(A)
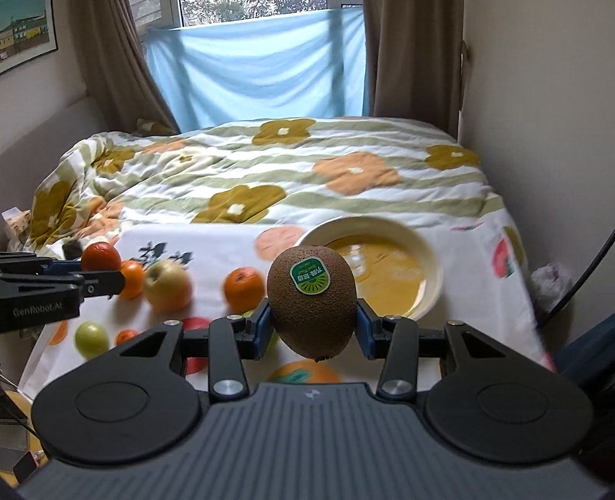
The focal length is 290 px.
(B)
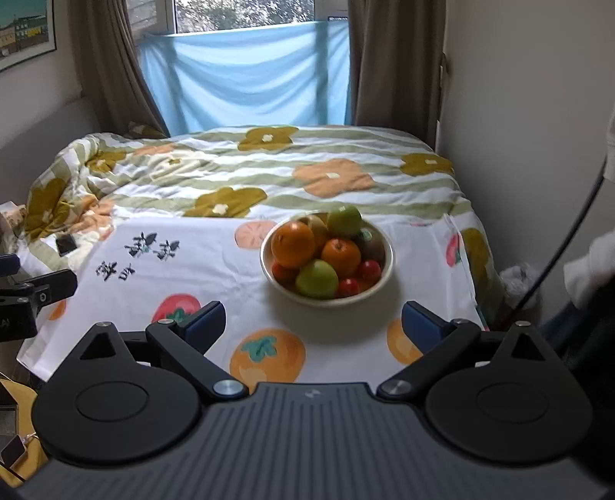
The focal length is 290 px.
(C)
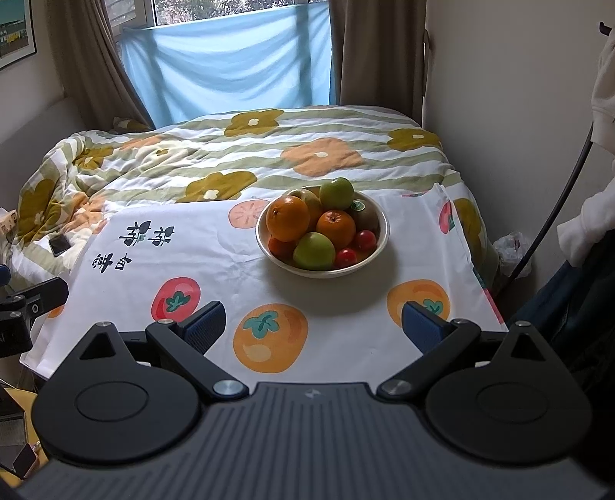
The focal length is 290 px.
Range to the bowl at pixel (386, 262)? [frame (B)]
16.7in from the camera.
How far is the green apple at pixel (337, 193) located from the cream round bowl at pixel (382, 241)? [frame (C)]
Somewhere around 3.9in.
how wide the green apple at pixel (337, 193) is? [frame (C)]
Approximately 2.1in.
